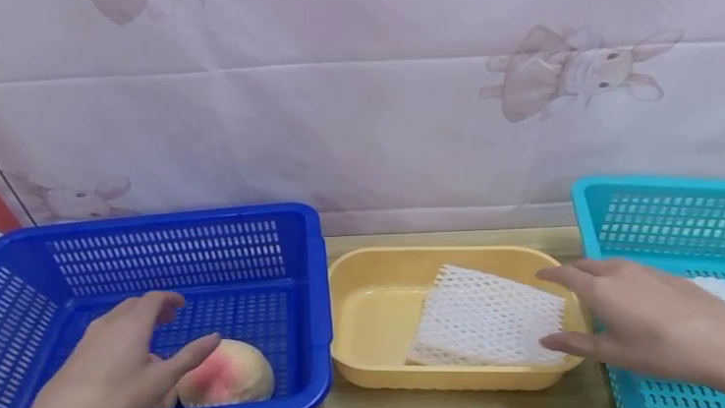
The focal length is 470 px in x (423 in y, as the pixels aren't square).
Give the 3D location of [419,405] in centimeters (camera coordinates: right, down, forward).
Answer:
(5.3, 20.7, 42.0)

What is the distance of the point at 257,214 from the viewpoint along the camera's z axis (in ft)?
1.672

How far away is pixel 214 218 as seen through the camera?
0.511m

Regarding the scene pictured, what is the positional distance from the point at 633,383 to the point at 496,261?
225mm

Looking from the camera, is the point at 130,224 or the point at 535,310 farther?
the point at 130,224

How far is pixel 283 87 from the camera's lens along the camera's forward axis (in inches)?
19.61

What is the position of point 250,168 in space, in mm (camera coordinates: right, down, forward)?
(-132, -45, 559)

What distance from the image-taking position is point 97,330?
0.946 ft

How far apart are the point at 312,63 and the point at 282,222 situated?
0.183 metres

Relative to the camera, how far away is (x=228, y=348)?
1.252ft

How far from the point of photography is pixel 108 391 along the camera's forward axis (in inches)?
10.06

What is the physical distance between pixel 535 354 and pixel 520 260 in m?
0.154

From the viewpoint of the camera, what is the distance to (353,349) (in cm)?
46.6

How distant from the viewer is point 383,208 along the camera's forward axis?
60.7 cm

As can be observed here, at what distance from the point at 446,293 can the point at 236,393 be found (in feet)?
0.715

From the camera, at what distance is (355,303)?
51.0cm

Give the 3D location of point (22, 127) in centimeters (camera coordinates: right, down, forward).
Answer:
(-35.8, -8.8, 50.1)

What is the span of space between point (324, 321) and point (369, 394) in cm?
10.9

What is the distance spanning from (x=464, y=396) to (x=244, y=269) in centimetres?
29.2
